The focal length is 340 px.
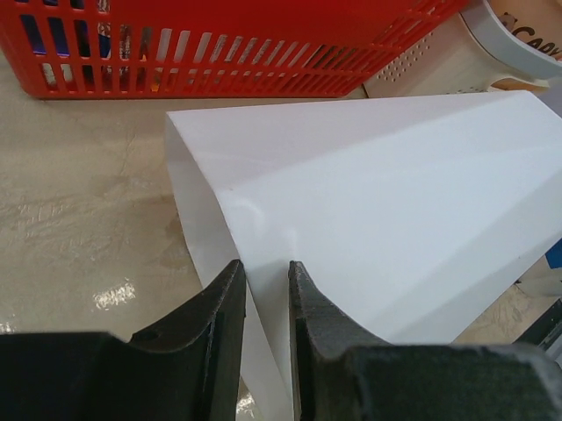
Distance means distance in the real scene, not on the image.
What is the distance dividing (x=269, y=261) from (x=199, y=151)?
6.6cm

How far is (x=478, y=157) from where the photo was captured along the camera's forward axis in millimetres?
221

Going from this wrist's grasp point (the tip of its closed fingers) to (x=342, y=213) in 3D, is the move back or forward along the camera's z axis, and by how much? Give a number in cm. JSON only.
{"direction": "forward", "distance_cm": 1.9}

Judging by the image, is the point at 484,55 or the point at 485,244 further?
the point at 484,55

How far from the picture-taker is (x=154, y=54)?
11.25 inches

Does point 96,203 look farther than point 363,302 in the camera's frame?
Yes

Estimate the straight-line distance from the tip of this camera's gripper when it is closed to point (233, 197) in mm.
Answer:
35

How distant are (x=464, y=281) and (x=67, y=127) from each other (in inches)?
13.54

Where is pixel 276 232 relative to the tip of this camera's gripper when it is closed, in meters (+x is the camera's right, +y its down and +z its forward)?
(0.004, -0.016, 0.002)

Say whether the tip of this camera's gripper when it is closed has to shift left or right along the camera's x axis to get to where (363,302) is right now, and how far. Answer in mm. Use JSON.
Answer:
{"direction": "right", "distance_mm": 44}

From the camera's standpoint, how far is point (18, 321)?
0.249 meters

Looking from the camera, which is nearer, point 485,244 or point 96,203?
point 485,244

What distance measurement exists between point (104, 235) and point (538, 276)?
1.926 feet

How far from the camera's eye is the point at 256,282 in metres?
0.142

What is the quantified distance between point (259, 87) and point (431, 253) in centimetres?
29.0

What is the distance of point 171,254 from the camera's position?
0.315m

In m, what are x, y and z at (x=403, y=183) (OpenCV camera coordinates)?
(0.065, -0.016, 0.189)

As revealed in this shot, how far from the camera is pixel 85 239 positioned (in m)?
0.287

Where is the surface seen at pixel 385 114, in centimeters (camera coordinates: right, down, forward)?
(6.5, -6.5, 22.4)

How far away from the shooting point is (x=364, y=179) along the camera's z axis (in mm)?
181

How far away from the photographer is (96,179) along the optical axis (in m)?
0.307

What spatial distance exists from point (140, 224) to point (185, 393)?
279mm

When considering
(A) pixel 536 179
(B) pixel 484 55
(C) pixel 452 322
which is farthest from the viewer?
(B) pixel 484 55

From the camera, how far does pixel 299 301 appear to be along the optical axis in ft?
0.323

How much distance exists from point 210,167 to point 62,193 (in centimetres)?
20.3

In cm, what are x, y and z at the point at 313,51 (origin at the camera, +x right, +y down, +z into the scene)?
(2.8, -16.6, 34.9)

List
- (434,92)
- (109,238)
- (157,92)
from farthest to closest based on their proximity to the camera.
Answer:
(434,92) > (157,92) > (109,238)
